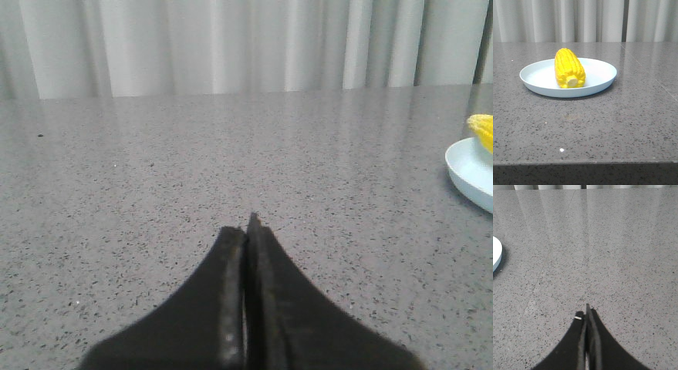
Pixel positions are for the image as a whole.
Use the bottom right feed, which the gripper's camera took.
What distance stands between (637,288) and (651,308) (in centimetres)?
4.3

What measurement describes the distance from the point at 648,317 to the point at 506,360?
19.4cm

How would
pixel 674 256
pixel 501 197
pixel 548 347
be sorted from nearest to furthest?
pixel 548 347 < pixel 674 256 < pixel 501 197

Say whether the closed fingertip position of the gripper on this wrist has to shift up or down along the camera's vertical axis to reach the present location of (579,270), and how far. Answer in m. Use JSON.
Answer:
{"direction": "up", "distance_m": 0.043}

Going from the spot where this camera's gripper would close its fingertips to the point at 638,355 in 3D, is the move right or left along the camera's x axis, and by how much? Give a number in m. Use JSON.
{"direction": "right", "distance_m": 0.062}

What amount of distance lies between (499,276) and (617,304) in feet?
0.719

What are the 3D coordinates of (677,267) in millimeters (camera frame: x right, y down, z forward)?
(164, -18, 342)

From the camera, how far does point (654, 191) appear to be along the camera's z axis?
601 mm

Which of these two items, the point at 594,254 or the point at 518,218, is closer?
the point at 594,254

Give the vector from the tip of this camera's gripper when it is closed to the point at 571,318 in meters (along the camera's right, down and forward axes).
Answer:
(-0.022, 0.030, 0.158)

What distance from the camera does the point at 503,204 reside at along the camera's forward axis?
1.944ft

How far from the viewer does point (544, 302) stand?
11.78 inches

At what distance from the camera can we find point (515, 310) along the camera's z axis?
29.1 centimetres

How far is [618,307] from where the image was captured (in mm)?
285

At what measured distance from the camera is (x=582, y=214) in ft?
1.680

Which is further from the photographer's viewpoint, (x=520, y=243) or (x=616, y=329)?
(x=520, y=243)

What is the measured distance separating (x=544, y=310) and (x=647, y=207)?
0.412 m

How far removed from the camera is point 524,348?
24.6 cm

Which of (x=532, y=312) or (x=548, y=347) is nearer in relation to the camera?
(x=548, y=347)

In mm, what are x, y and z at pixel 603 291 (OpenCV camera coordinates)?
(28, 23, 308)

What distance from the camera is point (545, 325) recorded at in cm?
26.9

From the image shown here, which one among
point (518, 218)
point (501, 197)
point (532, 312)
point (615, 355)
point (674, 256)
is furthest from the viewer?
point (501, 197)

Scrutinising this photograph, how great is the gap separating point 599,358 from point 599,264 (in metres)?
0.296

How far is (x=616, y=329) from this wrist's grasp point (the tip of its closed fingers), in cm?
15.3

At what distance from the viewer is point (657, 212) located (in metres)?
0.500

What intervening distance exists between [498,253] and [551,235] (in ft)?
0.406

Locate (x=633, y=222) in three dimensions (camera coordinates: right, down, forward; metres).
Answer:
(0.119, -0.135, 0.468)
